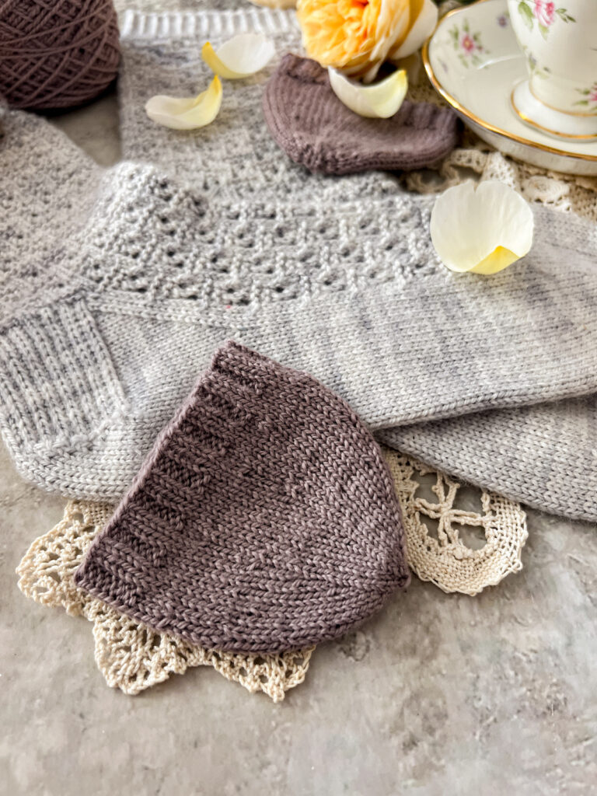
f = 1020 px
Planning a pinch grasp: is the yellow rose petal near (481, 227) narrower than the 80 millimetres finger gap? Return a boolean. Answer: true
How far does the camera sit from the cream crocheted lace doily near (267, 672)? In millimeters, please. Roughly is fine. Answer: 342 millimetres
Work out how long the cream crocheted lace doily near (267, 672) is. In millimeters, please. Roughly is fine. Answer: 178 millimetres
